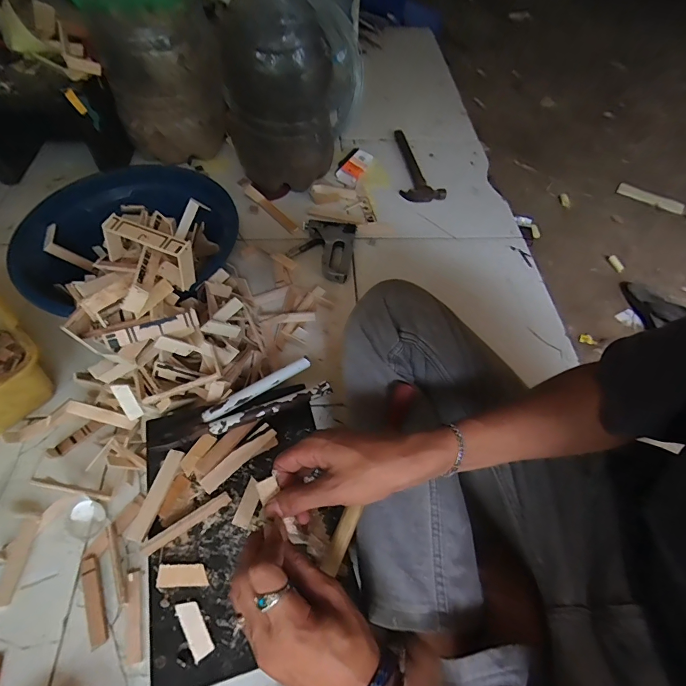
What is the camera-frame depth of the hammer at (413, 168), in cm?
102.3
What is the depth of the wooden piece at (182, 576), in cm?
40.0
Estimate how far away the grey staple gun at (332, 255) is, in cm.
82.1
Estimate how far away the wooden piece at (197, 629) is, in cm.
37.8
